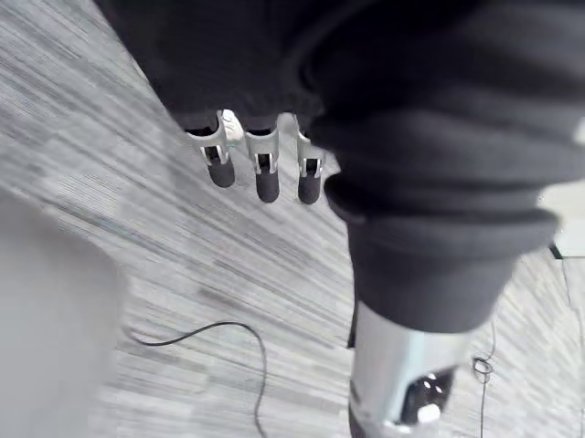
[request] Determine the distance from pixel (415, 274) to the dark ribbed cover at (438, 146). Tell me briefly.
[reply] roughly 33 millimeters
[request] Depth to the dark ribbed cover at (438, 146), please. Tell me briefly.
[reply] Approximately 54 millimeters.
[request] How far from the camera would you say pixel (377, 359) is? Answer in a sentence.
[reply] I'd say 94 millimeters.
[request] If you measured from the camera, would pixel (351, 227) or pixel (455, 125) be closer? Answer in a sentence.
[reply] Pixel (455, 125) is nearer the lens.
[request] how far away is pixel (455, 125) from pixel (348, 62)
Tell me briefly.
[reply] ~26 millimeters
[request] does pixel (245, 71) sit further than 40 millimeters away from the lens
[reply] yes
